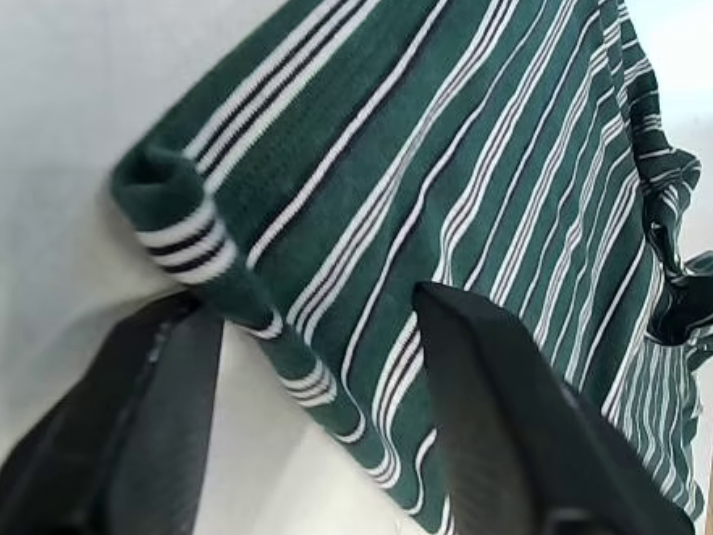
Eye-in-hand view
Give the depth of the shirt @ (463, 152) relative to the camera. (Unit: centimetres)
15.2

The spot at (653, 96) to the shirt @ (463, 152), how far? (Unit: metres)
0.234

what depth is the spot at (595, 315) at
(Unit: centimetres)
26.8

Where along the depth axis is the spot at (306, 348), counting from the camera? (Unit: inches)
4.1

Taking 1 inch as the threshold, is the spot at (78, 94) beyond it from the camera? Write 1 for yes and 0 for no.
1

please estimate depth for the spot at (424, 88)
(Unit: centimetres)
13.3

